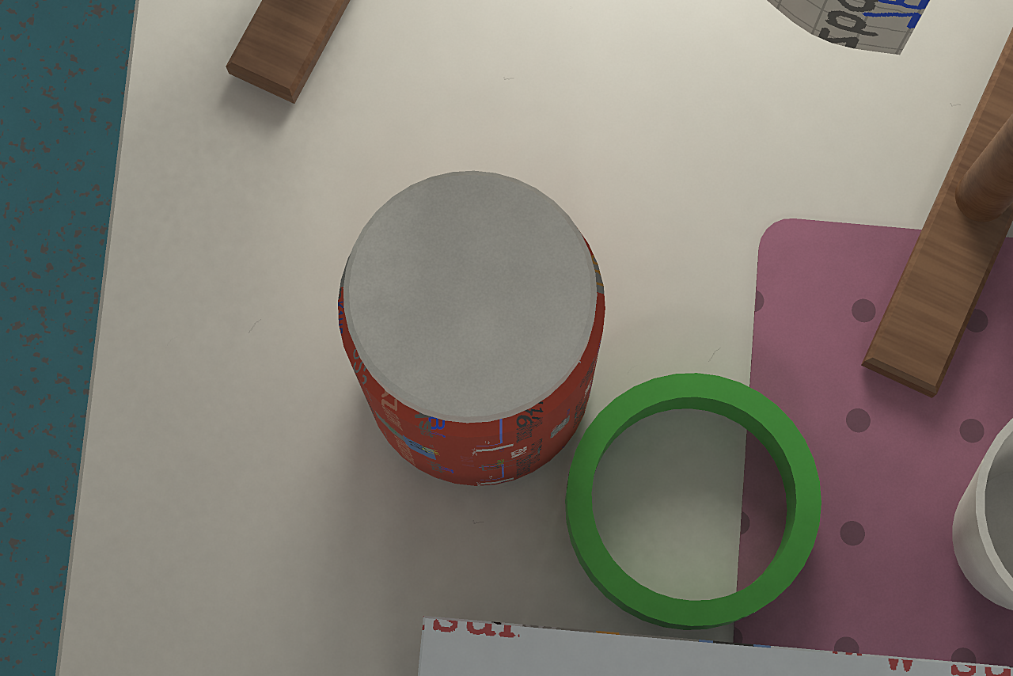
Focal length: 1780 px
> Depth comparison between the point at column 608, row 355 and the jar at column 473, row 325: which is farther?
the point at column 608, row 355
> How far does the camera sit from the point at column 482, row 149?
0.720 metres
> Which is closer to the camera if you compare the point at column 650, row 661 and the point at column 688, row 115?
the point at column 650, row 661
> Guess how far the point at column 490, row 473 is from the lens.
0.655 metres
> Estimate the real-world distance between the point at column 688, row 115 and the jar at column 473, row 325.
0.200 metres
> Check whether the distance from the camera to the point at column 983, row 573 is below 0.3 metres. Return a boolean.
false
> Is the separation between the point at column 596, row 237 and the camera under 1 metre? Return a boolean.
true
